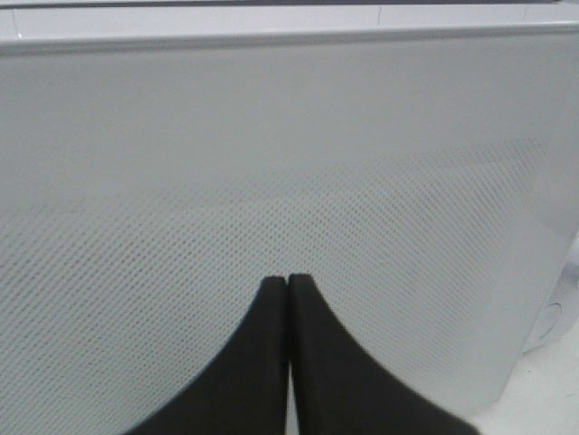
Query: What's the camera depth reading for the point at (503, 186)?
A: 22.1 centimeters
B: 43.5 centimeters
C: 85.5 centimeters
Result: A
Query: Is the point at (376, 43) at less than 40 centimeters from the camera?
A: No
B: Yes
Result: B
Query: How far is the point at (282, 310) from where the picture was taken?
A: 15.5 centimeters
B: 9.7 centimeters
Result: B
